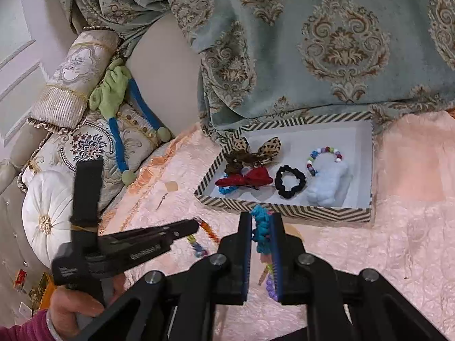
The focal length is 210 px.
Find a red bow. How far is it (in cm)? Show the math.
Position in the image: (247, 179)
Edge pixels: (219, 186), (268, 174)
Apparent size = √((268 - 219)² + (186 - 174)²) = 50 px
Physical size ≈ 9.6 cm
Depth = focal length · physical size / apparent size = 210 · 9.6 / 50 = 40.3 cm
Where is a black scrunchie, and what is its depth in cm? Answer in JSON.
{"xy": [290, 182], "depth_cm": 37.2}
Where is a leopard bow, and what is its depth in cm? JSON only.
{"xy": [271, 148], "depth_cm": 43.5}
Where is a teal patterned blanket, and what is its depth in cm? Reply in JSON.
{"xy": [334, 33], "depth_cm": 37.1}
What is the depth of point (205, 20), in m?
0.48
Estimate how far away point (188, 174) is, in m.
0.56
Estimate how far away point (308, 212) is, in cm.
28.5
